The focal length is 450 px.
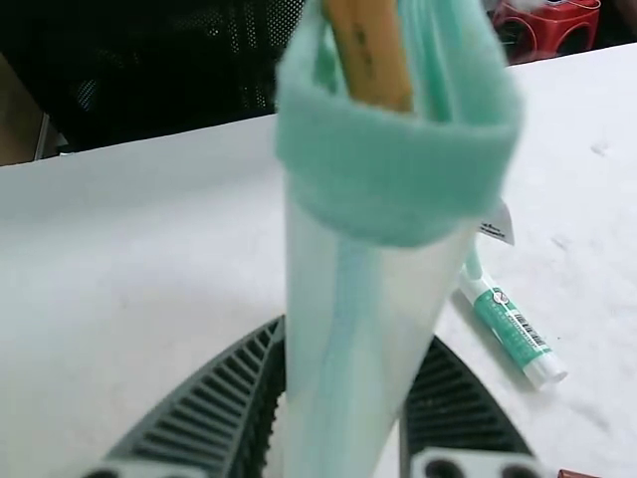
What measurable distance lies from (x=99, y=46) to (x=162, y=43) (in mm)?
60

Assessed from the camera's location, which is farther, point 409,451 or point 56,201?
point 56,201

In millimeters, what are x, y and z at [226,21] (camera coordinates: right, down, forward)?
(-91, -212, 441)

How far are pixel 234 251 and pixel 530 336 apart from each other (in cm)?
20.1

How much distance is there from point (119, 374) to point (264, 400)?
0.199m

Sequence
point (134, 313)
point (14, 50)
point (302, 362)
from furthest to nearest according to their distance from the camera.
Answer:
point (14, 50), point (134, 313), point (302, 362)

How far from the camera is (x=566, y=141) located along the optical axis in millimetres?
404

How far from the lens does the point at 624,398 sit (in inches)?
9.57

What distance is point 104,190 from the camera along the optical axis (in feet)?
1.247

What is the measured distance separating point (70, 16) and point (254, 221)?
0.256 m

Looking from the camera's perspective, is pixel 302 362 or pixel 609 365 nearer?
pixel 302 362

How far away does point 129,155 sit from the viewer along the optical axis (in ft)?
1.347

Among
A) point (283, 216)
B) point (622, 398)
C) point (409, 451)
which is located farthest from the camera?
point (283, 216)

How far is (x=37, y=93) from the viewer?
49.0 centimetres

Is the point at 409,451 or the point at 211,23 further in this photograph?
the point at 211,23

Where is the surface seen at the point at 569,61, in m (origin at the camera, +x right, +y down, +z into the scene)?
(0.281, -0.200, 0.507)

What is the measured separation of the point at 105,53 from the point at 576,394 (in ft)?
1.601

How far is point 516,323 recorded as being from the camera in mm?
260

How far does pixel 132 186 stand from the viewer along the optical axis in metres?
0.382

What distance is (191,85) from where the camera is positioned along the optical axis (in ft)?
1.636

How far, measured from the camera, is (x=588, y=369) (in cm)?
25.5

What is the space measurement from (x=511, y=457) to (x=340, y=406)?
42 mm

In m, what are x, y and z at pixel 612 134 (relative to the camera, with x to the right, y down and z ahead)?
(0.266, -0.094, 0.409)
